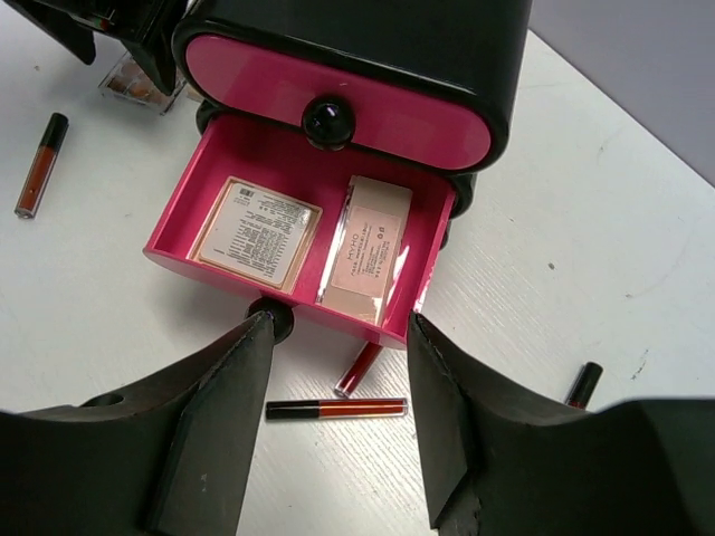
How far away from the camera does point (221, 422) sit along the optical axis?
0.095m

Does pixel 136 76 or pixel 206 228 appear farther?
pixel 136 76

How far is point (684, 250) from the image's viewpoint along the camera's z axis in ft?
1.364

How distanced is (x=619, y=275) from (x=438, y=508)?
1.244 feet

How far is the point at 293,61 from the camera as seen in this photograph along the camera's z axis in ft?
0.748

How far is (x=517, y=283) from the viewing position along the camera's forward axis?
385 millimetres

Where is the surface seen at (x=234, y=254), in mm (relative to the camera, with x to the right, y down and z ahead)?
(-81, -14, 287)

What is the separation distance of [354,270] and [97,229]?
23.1cm

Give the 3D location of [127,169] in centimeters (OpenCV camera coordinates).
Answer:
(-20.7, -9.5, 39.1)

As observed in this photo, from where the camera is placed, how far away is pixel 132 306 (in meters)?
0.343

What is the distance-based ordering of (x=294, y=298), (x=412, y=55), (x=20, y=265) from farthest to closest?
1. (x=20, y=265)
2. (x=294, y=298)
3. (x=412, y=55)

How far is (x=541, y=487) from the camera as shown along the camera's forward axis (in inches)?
2.01

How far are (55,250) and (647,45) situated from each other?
0.584 meters

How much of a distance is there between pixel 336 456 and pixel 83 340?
0.689ft

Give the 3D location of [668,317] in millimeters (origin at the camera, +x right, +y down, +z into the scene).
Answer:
(277, 38, 386)

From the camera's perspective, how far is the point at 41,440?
1.76 inches

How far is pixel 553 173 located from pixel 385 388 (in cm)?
27.6

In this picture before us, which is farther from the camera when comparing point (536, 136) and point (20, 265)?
point (536, 136)

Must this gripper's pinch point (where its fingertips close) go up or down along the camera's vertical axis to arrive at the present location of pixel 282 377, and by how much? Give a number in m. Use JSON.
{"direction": "down", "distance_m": 0.062}

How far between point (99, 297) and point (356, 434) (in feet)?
0.746

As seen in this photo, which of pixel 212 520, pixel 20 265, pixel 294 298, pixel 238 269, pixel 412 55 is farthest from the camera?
pixel 20 265

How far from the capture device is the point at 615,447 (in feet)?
0.121

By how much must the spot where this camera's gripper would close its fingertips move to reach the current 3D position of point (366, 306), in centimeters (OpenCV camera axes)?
(1.2, 0.4, 13.8)

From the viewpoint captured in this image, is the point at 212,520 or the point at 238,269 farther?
the point at 238,269

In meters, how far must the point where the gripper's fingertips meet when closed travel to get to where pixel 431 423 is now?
0.056

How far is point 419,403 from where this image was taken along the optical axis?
0.400 ft

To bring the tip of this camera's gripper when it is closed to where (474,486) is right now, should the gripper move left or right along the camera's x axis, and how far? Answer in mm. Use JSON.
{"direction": "right", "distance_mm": 25}
